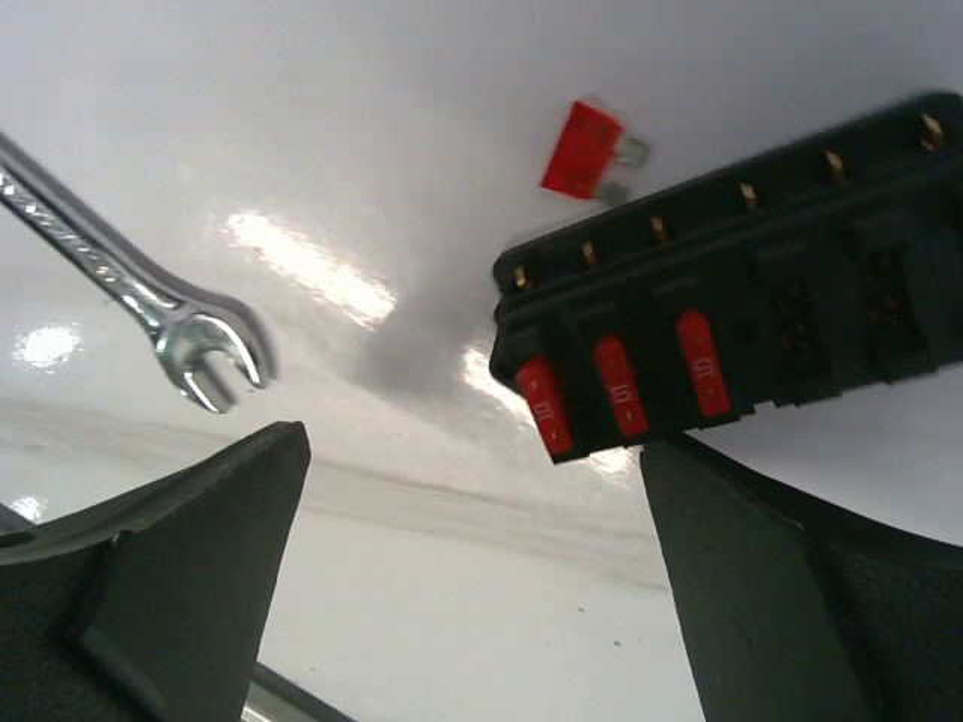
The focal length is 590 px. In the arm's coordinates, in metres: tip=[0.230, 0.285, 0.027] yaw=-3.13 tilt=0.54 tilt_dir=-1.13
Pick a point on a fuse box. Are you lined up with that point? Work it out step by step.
Fuse box: pixel (793, 277)
Going straight down, the gripper lands at: (477, 412)
Error right in the image ≈ 0.067 m
Error up in the image ≈ 0.047 m
Image right, in the arm's axes = (cos(yaw), sin(yaw)) = (cos(-3.13), sin(-3.13)) = (-1.000, -0.012)
Image up, in the arm's axes = (-sin(yaw), cos(yaw)) = (0.012, -1.000)
Move = error right × image right + error up × image up = 0.067 × (-1.000, -0.012) + 0.047 × (0.012, -1.000) = (-0.066, -0.048) m
New position = tip + move = (0.230, 0.285) + (-0.066, -0.048) = (0.164, 0.237) m
Length of the move = √((-0.066)² + (-0.048)²) = 0.082 m
Lined up (within 0.02 m)? 0.082 ≥ 0.02, so no
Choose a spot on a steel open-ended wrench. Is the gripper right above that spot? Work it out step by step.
Steel open-ended wrench: pixel (188, 324)
Going straight down, the gripper lands at: (477, 412)
Error right in the image ≈ -0.083 m
Error up in the image ≈ 0.021 m
Image right, in the arm's axes = (cos(yaw), sin(yaw)) = (cos(-3.13), sin(-3.13)) = (-1.000, -0.012)
Image up, in the arm's axes = (-sin(yaw), cos(yaw)) = (0.012, -1.000)
Move = error right × image right + error up × image up = -0.083 × (-1.000, -0.012) + 0.021 × (0.012, -1.000) = (0.083, -0.020) m
New position = tip + move = (0.230, 0.285) + (0.083, -0.020) = (0.313, 0.265) m
Length of the move = √(0.083² + (-0.020)²) = 0.085 m
Lined up (within 0.02 m)? 0.085 ≥ 0.02, so no
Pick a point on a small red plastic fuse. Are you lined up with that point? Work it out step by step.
Small red plastic fuse: pixel (694, 331)
Going straight down, the gripper lands at: (477, 412)
Error right in the image ≈ 0.050 m
Error up in the image ≈ 0.036 m
Image right, in the arm's axes = (cos(yaw), sin(yaw)) = (cos(-3.13), sin(-3.13)) = (-1.000, -0.012)
Image up, in the arm's axes = (-sin(yaw), cos(yaw)) = (0.012, -1.000)
Move = error right × image right + error up × image up = 0.050 × (-1.000, -0.012) + 0.036 × (0.012, -1.000) = (-0.050, -0.037) m
New position = tip + move = (0.230, 0.285) + (-0.050, -0.037) = (0.180, 0.248) m
Length of the move = √((-0.050)² + (-0.037)²) = 0.062 m
Lined up (within 0.02 m)? 0.062 ≥ 0.02, so no
